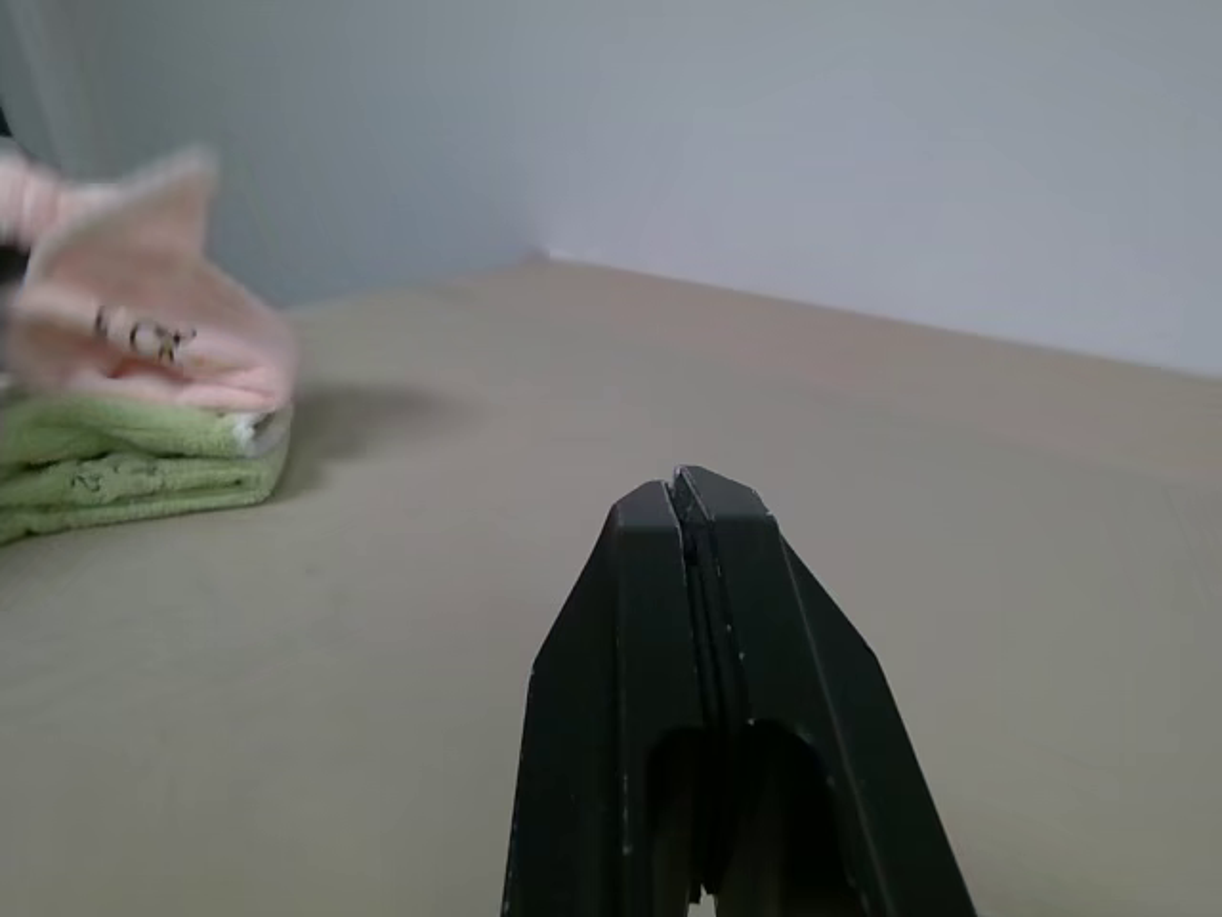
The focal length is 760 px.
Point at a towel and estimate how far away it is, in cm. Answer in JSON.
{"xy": [125, 314], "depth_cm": 35.4}
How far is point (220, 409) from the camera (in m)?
0.384
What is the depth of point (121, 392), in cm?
37.4
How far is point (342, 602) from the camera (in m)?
0.297
